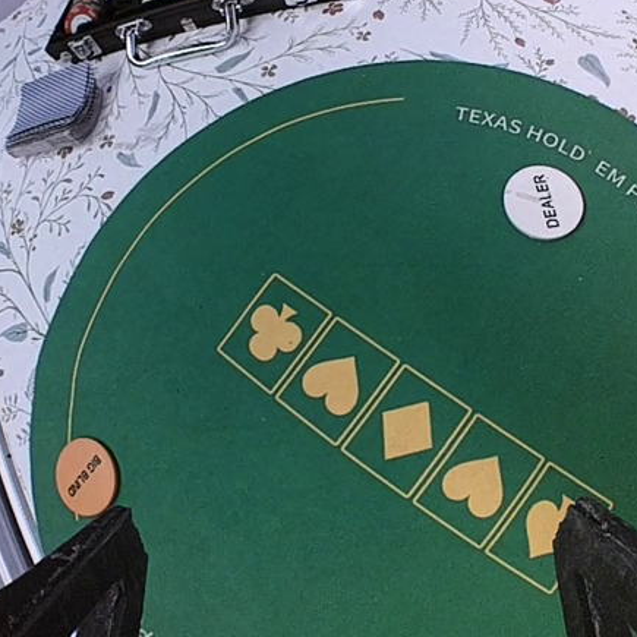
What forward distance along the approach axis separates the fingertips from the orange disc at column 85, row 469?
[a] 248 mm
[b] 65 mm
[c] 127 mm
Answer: [c] 127 mm
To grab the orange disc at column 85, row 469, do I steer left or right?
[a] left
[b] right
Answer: [a] left
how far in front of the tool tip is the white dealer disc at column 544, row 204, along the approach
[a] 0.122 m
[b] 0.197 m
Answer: [b] 0.197 m
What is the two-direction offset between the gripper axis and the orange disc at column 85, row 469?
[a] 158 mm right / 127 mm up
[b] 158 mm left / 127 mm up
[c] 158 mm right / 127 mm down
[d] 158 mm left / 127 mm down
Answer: [d] 158 mm left / 127 mm down
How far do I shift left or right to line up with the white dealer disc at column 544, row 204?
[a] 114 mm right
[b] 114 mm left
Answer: [a] 114 mm right
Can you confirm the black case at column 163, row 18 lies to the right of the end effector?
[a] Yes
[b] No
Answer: [b] No
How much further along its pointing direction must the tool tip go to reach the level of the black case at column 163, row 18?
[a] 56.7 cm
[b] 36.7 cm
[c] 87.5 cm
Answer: [b] 36.7 cm
